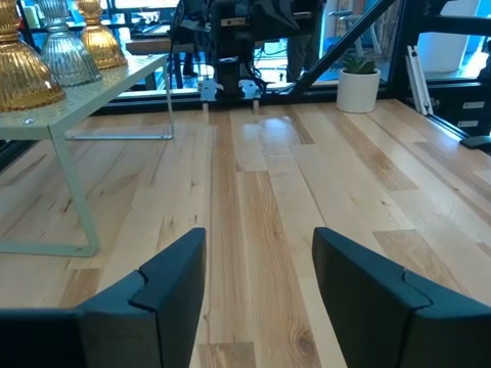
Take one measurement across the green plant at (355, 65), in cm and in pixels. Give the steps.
Real size: about 6.4 cm
Edges: (342, 63), (375, 68)
Apparent size = sqrt((375 - 342)^2 + (68 - 63)^2) = 33 px
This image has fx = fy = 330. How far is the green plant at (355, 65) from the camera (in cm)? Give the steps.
Distance from the camera = focal length * real size / apparent size = 330 * 6.4 / 33 = 64.0 cm
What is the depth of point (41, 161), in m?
0.544
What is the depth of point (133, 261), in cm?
32.8
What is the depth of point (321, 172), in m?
0.466
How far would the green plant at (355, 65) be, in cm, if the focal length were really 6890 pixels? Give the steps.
Distance from the camera = focal length * real size / apparent size = 6890 * 6.4 / 33 = 1336.2 cm
